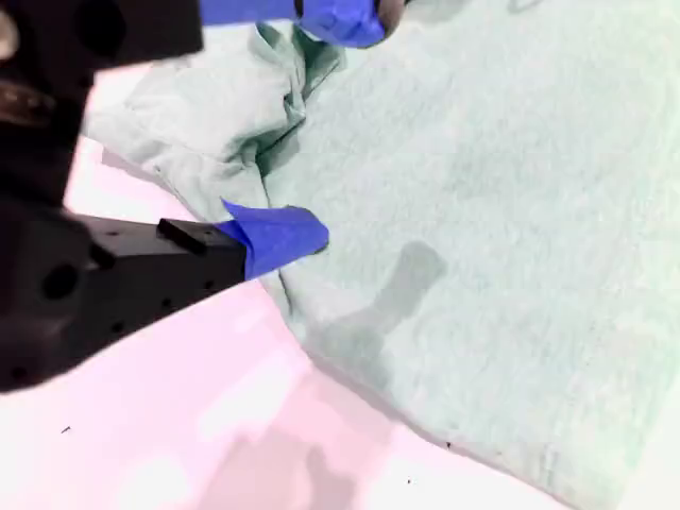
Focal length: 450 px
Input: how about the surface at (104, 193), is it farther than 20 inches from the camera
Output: No.
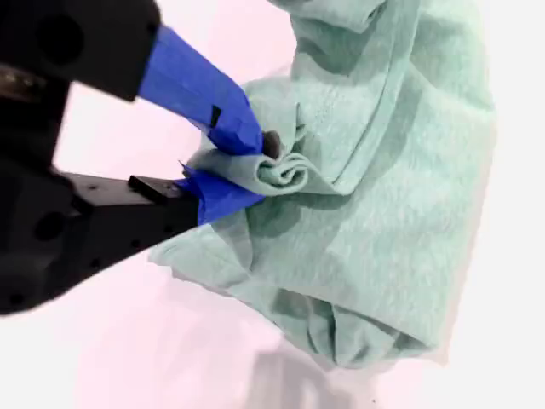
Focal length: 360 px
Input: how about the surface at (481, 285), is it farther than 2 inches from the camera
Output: Yes.
